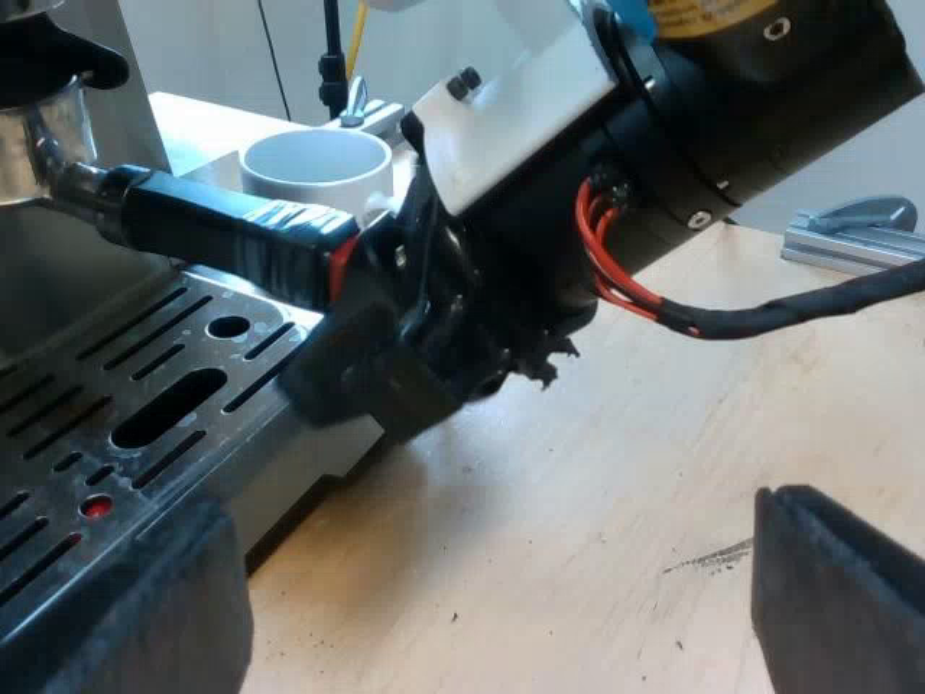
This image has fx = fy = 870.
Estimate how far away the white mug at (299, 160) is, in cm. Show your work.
Actual size ~ 8.5 cm
Edge pixels: (247, 149), (392, 181)
Size in the image = sqrt((392 - 247)**2 + (181 - 149)**2) = 148 px
Distance from the camera = focal length * actual size / size in the image = 870 * 8.5 / 148 = 50.0 cm
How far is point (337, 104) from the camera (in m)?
1.090
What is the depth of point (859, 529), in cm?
10.1
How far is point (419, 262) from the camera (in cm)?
24.0
